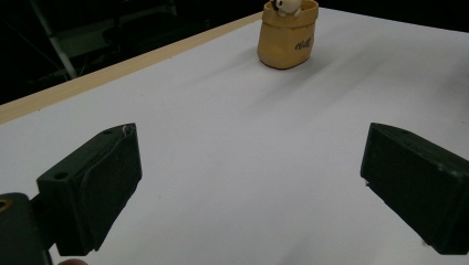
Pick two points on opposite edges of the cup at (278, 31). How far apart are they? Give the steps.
Physical size: about 7.7 cm
Edge pixels: (260, 29), (313, 37)
Size in the image = sqrt((313 - 260)^2 + (37 - 29)^2) = 54 px
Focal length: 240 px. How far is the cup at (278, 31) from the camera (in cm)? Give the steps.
Distance = focal length * physical size / size in the image = 240 * 7.7 / 54 = 34.2 cm
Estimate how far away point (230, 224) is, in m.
0.18
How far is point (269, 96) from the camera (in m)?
0.30
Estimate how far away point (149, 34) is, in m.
1.09
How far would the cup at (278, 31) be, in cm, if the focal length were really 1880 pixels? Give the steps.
Distance = focal length * physical size / size in the image = 1880 * 7.7 / 54 = 268.1 cm
